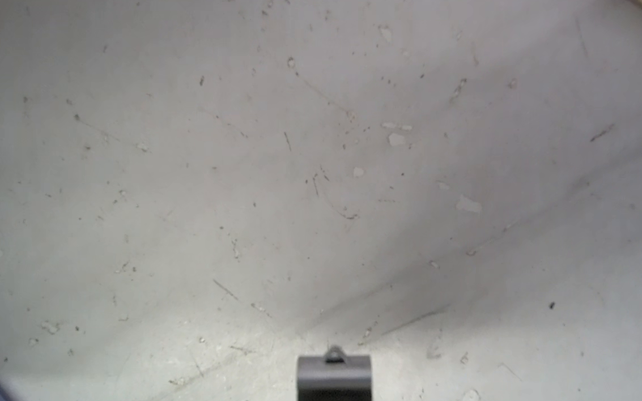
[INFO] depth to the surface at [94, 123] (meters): 0.15
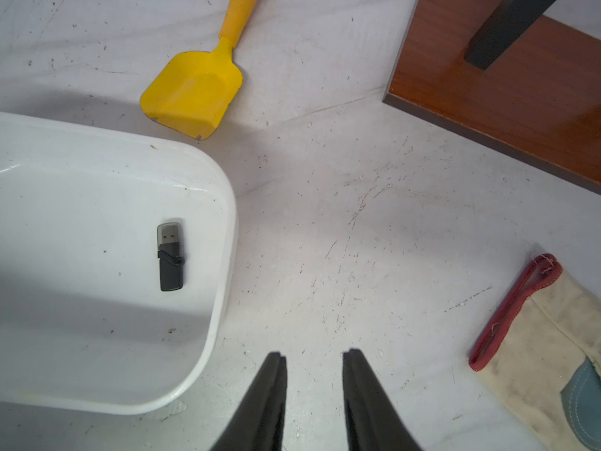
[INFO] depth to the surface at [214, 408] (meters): 0.22
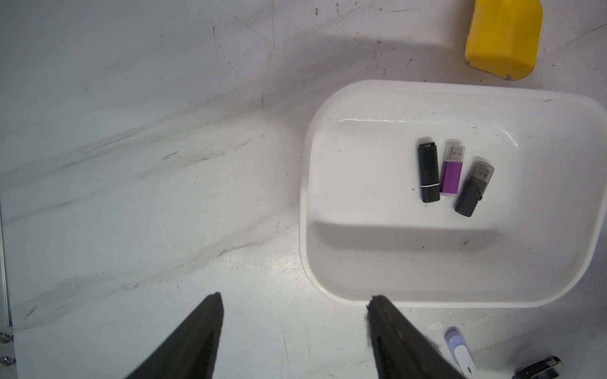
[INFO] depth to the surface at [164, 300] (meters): 0.24
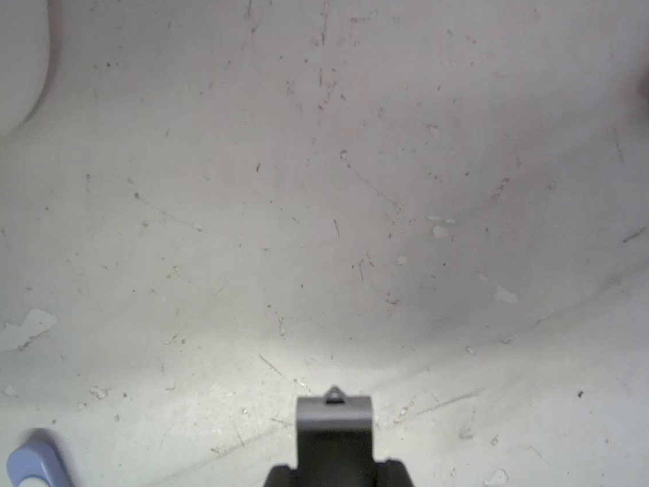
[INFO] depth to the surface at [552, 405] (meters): 0.15
